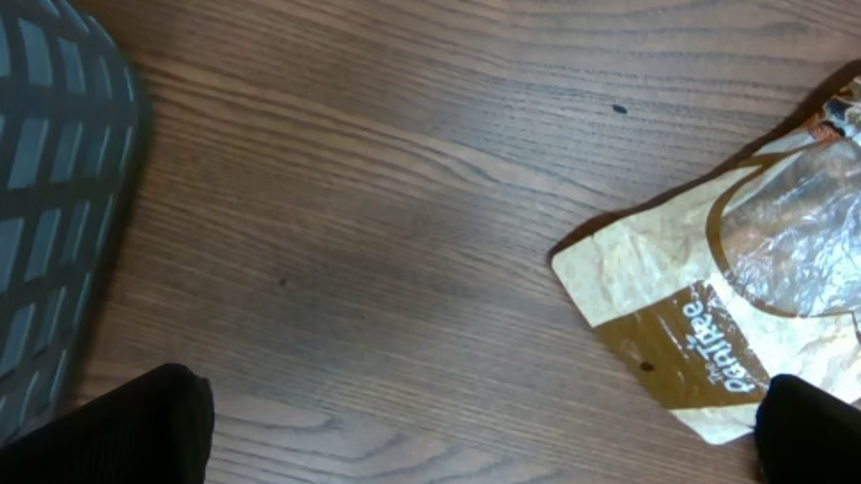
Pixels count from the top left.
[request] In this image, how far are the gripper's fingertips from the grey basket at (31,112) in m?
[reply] 0.182
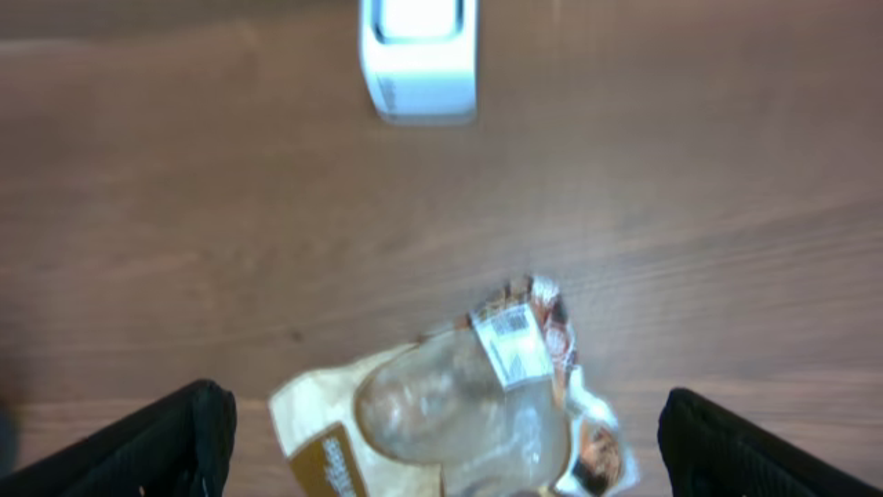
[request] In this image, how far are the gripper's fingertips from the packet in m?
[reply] 0.201
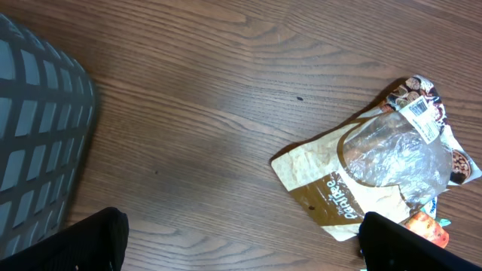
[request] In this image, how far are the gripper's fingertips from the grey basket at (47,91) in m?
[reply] 0.180
